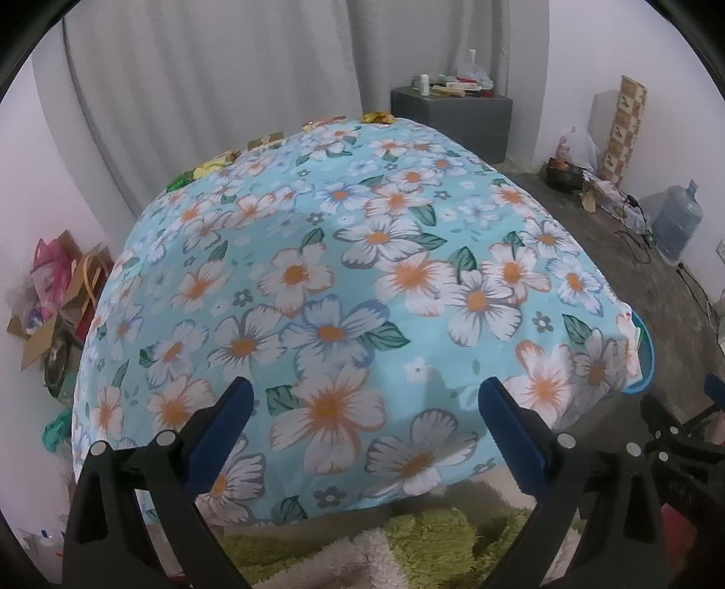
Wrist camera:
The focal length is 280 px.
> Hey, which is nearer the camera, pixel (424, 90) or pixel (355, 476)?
Pixel (355, 476)
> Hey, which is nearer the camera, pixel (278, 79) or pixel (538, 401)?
Pixel (538, 401)
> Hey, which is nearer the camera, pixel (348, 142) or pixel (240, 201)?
Pixel (240, 201)
